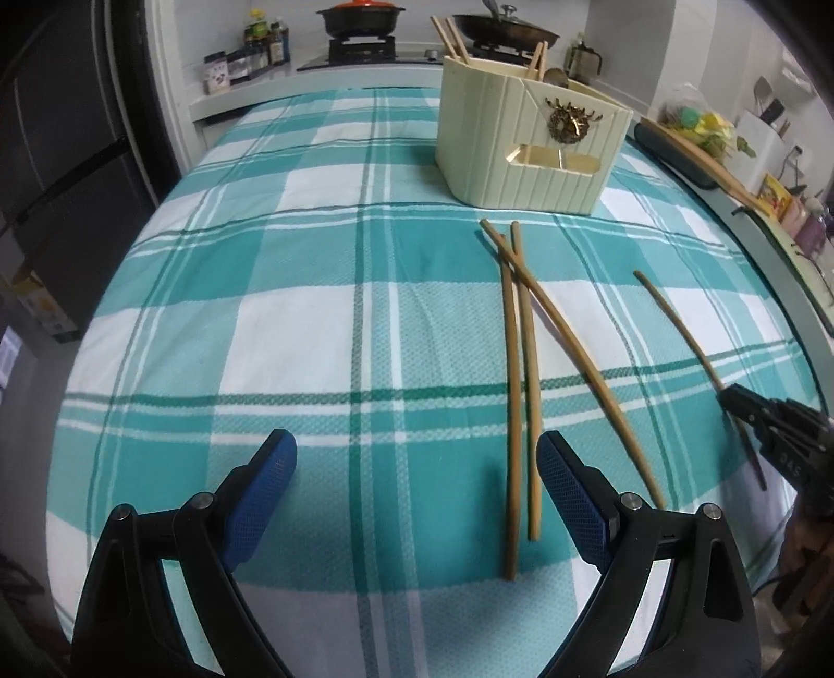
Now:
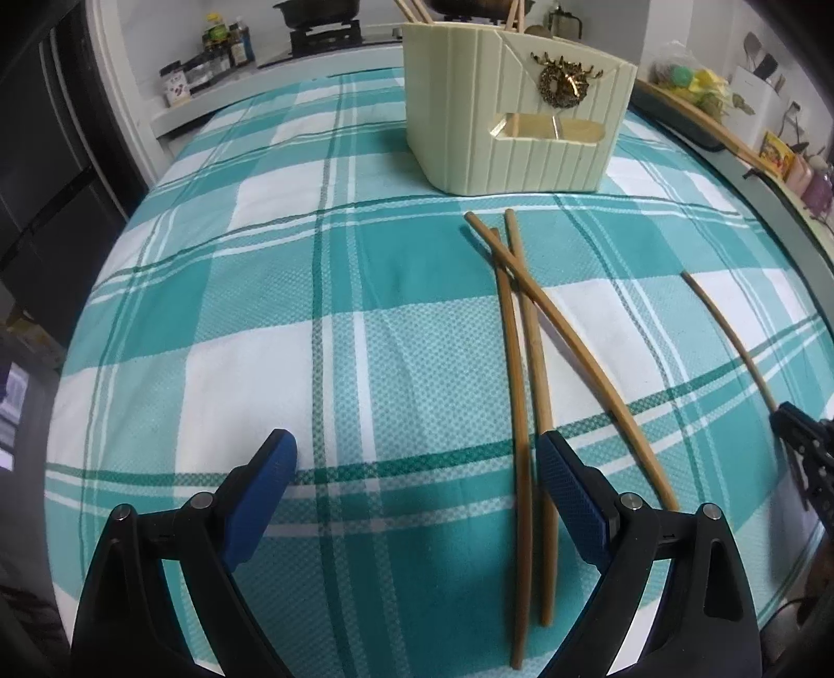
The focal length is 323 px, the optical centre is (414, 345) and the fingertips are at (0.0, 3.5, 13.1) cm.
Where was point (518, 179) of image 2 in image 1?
[525, 197]
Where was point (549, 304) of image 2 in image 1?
[541, 293]
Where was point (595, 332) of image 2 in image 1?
[576, 317]
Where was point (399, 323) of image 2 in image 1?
[424, 294]
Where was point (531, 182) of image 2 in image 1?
[536, 201]
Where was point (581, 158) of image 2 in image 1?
[578, 186]
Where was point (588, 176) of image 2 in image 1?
[584, 201]
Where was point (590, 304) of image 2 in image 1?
[574, 297]
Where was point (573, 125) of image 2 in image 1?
[574, 158]
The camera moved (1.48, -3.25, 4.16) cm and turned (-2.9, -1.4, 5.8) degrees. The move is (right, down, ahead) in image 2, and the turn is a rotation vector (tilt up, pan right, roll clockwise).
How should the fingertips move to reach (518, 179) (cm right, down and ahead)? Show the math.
Same point in image 1: (525, 197)
Lens distortion: large, but it mostly cancels out here
Without the rotation = (525, 197) rotated by (2.9, 1.4, -5.8) degrees = (520, 164)
Shift in y = 164 − 179 = -15 px
Pixels from centre = 164 − 345 = -181 px
Depth = (focal length × move down − pixels from centre × move ahead) ÷ shift = (323 × (-3.25) − (-181) × 4.16) ÷ (-15) = (-1049.75 − (-752.96)) ÷ (-15) = -296.79 ÷ (-15) = 19.8 cm
Right of the camera ≈ 7.4 cm
Down from the camera ≈ -11.8 cm
From the fingertips = (right, down, depth) − fingertips = (7.4, -11.8, 19.8) − (0.0, 3.5, 13.1) = (7.4, -15.3, 6.7) cm
Between the fingers? no
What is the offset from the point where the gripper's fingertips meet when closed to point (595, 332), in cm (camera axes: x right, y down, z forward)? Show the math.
Same point in image 1: (576, 317)
Lens distortion: too large to triangulate
Depth ≈ 14.9 cm
Right of the camera ≈ 9.4 cm
Down from the camera ≈ -0.7 cm
From the fingertips = (right, down, depth) − fingertips = (9.4, -0.7, 14.9) − (0.0, 3.5, 13.1) = (9.4, -4.2, 1.8) cm
Between the fingers? no
